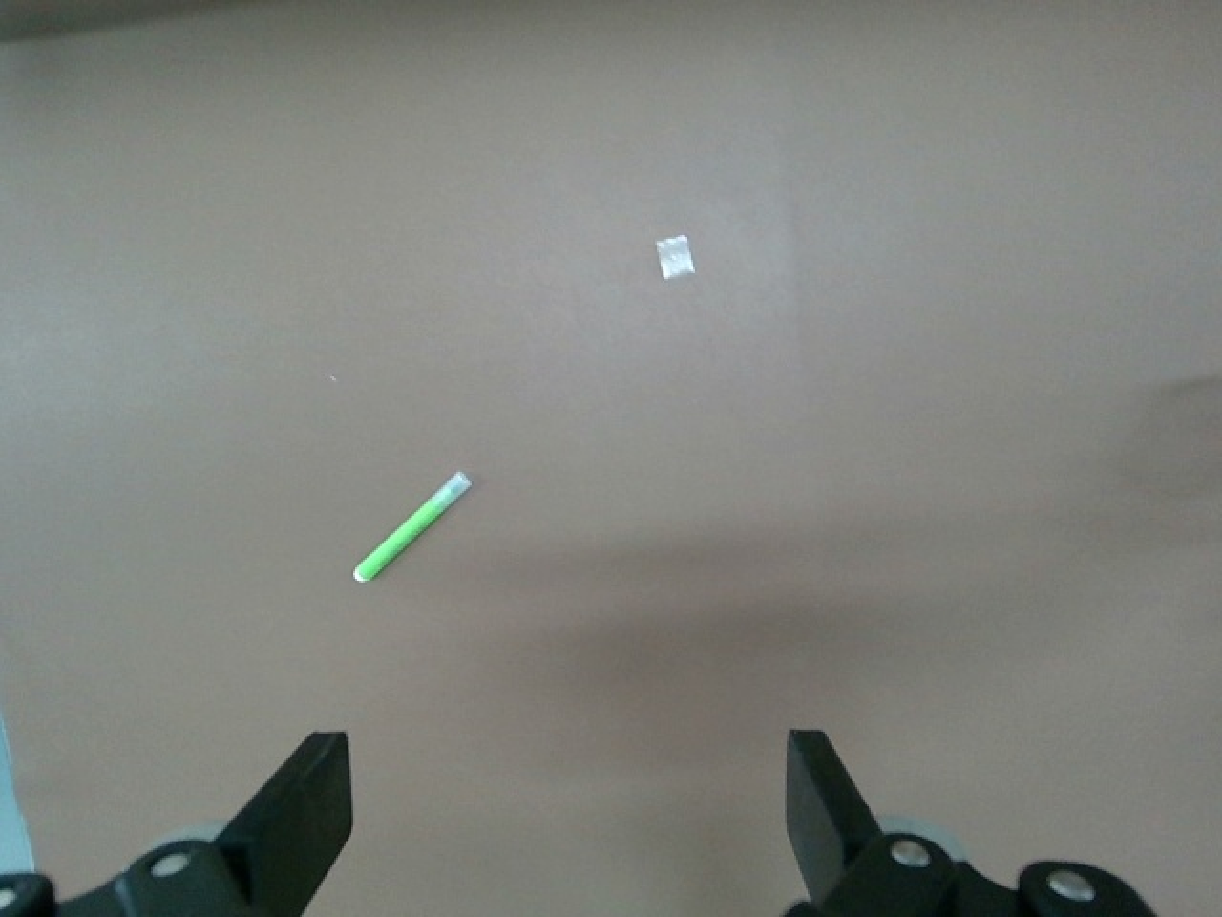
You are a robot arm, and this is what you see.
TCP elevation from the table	17.8 inches.
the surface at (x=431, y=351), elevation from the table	0.0 inches.
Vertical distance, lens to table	23.9 inches.
